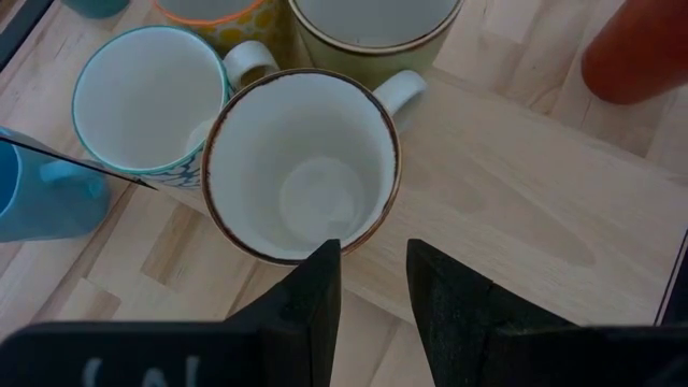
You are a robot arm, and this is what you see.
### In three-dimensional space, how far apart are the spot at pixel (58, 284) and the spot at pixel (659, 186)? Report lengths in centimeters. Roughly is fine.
Approx. 52 centimeters.

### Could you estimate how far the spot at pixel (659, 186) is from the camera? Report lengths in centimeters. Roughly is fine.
Approx. 27 centimeters.

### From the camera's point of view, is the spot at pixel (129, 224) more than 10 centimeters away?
Yes.

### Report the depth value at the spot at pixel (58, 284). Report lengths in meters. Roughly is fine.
Approx. 0.31 meters.

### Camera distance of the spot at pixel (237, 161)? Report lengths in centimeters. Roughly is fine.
Approx. 19 centimeters.

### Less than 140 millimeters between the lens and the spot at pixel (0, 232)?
No.

